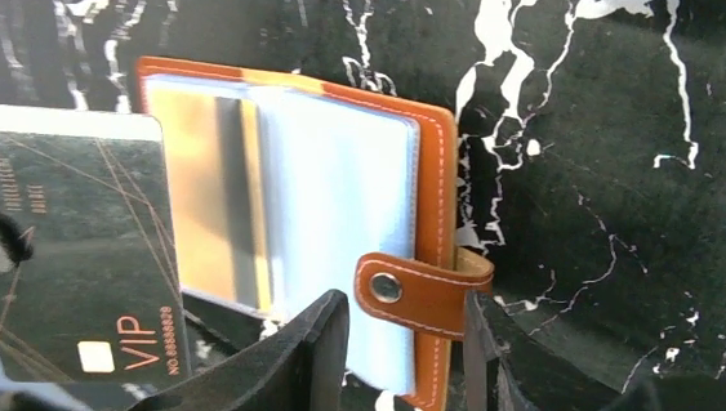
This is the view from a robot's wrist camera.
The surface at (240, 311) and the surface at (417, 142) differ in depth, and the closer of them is the surface at (417, 142).
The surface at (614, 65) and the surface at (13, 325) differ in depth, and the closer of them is the surface at (614, 65).
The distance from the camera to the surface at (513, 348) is 9.5 cm.
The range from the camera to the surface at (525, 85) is 15.7 cm.
